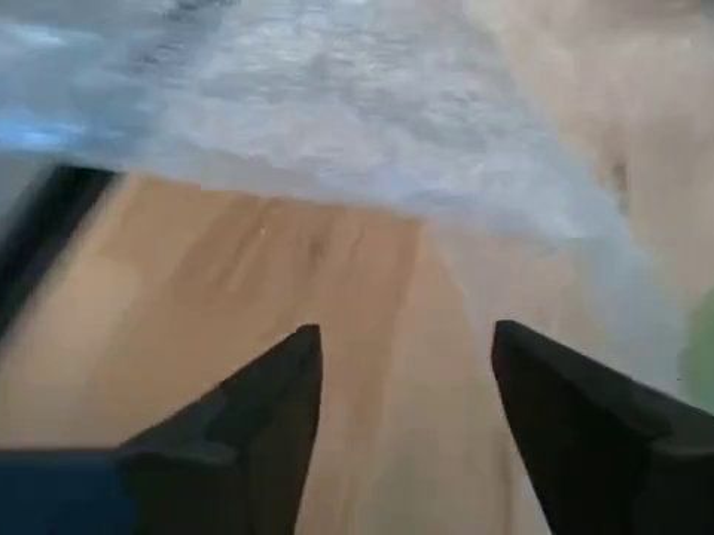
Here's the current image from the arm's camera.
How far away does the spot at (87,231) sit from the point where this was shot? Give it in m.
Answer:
0.139 meters
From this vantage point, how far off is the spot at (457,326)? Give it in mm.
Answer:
158 millimeters
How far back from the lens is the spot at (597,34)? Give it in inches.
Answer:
11.0 inches
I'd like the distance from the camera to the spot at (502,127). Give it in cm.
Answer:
21.4 centimeters
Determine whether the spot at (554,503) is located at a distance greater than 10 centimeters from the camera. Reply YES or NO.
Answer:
NO
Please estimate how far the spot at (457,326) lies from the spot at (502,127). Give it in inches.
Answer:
4.1 inches
